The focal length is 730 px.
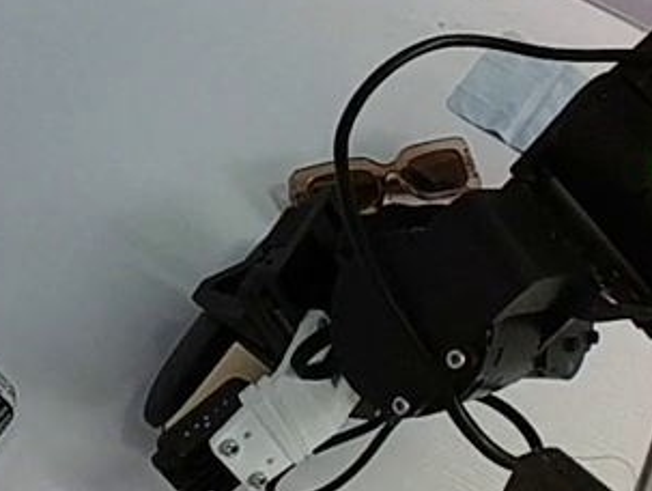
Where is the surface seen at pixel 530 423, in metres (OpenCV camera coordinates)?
(0.134, 0.116, 0.458)

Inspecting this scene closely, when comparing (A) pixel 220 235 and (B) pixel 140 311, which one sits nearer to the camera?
(B) pixel 140 311

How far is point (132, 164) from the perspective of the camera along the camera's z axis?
521 millimetres

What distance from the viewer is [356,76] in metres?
0.62

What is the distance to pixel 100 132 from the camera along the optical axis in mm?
532

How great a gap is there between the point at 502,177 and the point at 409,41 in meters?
0.17

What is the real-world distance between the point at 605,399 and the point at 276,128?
316 millimetres

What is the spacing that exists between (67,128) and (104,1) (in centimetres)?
16.2

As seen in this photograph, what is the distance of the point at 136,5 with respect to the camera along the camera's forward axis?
2.037 ft

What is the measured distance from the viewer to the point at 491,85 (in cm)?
63.2

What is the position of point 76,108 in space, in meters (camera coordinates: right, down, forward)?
(-0.194, -0.105, 0.542)

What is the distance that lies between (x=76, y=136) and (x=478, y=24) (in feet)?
1.30

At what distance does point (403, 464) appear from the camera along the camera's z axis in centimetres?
43.1

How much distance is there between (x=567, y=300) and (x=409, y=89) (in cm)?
40.4

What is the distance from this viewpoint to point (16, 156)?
1.658 feet

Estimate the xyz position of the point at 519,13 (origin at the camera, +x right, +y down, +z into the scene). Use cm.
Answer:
(20.2, -22.5, 70.2)

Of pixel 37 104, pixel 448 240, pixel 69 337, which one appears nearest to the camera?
pixel 448 240

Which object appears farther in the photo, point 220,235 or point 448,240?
point 220,235

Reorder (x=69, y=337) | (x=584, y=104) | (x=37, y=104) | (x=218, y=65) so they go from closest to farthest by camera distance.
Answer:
(x=584, y=104)
(x=69, y=337)
(x=37, y=104)
(x=218, y=65)

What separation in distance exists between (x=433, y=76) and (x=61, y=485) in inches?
17.50

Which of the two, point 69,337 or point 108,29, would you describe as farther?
point 108,29

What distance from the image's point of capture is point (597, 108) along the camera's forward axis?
0.25 metres

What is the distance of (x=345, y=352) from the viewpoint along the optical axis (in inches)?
10.06
